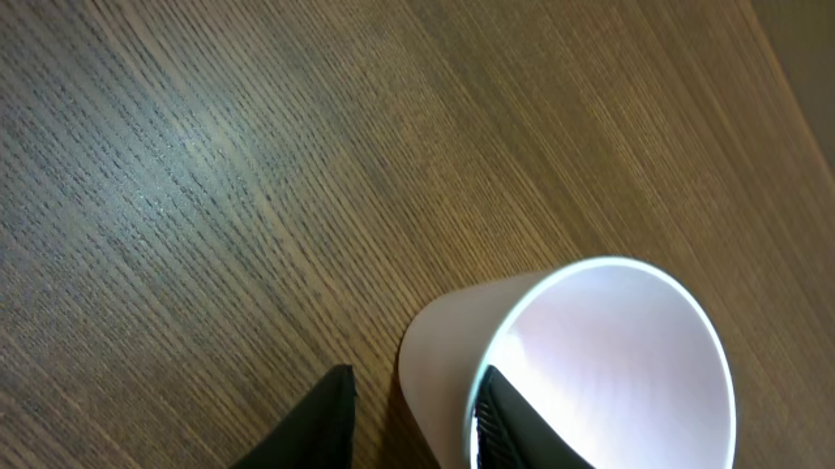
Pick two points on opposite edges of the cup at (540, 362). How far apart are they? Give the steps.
Physical size ≈ 10.0 cm
Endpoints: (399, 362), (726, 362)
Size in the image = 726 - 399 = 327 px
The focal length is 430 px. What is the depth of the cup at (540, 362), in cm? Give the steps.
Distance from the camera = focal length * physical size / size in the image = 430 * 10.0 / 327 = 13.1 cm
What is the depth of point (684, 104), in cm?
26.1
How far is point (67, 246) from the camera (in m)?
0.128
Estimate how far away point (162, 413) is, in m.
0.133
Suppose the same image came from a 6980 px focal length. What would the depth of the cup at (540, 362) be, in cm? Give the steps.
Distance from the camera = focal length * physical size / size in the image = 6980 * 10.0 / 327 = 213.5 cm
